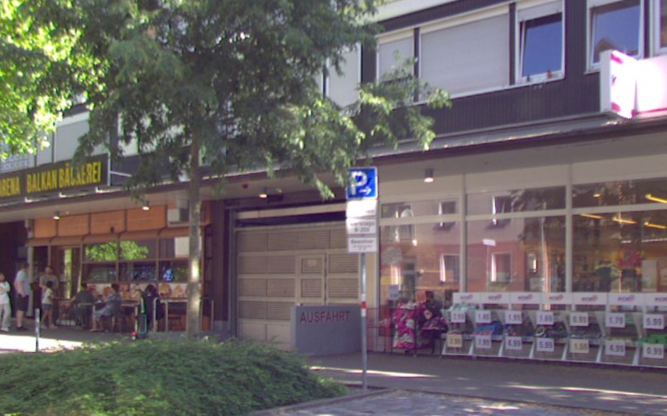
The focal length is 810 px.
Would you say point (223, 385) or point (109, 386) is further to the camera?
point (223, 385)

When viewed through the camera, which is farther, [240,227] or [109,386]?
[240,227]

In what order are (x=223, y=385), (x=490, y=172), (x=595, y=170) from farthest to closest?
1. (x=490, y=172)
2. (x=595, y=170)
3. (x=223, y=385)

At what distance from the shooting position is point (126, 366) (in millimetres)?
8340

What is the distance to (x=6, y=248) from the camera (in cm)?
2869

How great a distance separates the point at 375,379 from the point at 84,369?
4.42 m

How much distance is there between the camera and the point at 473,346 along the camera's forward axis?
47.8 feet

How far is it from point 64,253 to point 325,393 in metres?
18.0

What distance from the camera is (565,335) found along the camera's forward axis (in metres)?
13.3

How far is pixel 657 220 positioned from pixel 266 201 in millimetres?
13053

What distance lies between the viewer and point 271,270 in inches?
769

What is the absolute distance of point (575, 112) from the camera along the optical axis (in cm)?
1427

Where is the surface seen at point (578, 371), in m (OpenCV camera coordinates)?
(3.86, 2.50, 12.55)

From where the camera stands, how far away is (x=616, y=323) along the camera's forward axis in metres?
12.7

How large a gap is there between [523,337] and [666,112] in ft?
15.9

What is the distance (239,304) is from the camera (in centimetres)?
2026

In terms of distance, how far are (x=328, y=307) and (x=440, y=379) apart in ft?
16.1

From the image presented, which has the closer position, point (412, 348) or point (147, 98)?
point (147, 98)

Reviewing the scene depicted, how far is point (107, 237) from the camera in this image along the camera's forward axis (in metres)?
23.6

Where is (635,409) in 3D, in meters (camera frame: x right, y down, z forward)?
(3.35, 2.17, 8.80)

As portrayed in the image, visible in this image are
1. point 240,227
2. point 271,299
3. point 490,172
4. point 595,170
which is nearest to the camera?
point 595,170

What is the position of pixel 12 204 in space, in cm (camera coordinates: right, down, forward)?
(-1099, -11, 2789)

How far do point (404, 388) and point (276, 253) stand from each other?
9.12 metres
